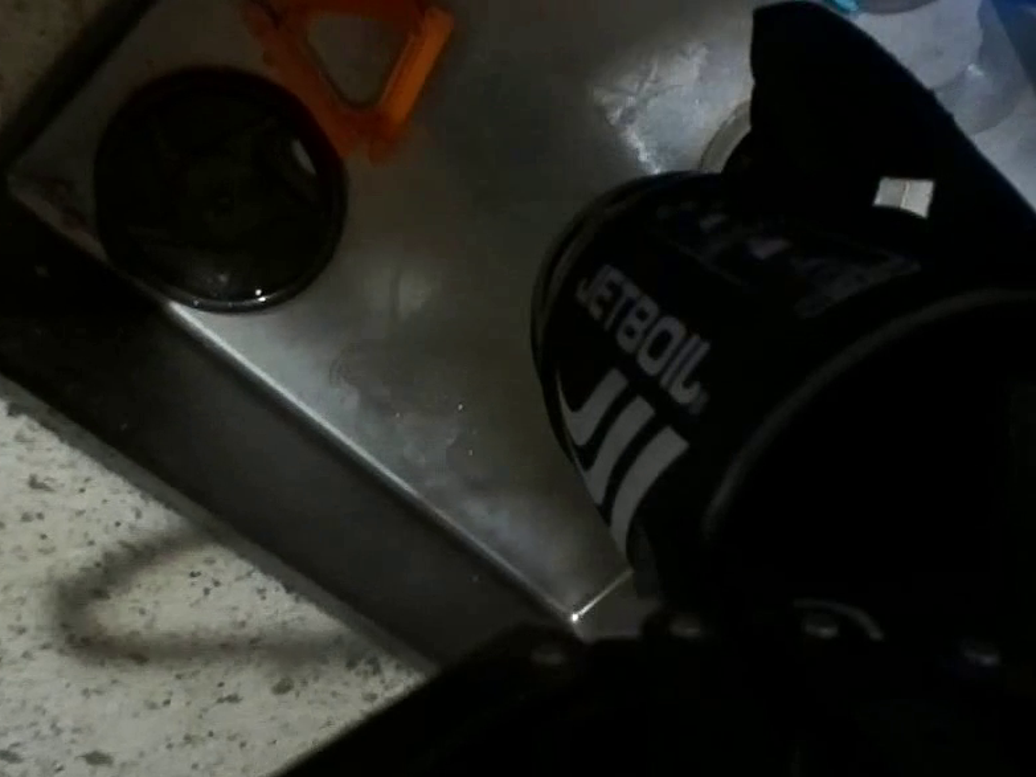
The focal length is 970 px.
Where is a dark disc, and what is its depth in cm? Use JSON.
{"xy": [218, 180], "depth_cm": 43.8}
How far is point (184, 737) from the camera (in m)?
0.401
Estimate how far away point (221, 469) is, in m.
0.401
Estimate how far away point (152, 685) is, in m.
0.385
